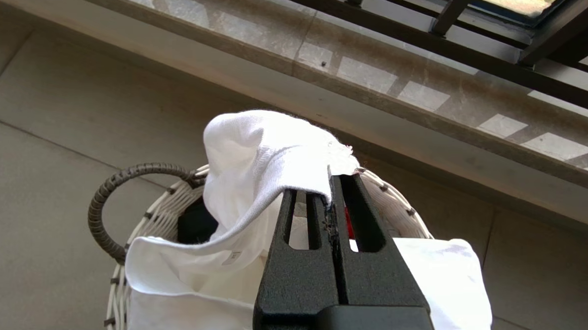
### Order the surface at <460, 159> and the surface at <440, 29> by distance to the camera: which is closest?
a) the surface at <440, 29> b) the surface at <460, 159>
a

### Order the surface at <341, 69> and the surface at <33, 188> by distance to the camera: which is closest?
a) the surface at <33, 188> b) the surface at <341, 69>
b

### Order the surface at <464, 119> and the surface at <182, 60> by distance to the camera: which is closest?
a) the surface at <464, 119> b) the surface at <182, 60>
a

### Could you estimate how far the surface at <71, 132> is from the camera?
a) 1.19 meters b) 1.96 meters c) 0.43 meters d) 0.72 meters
d

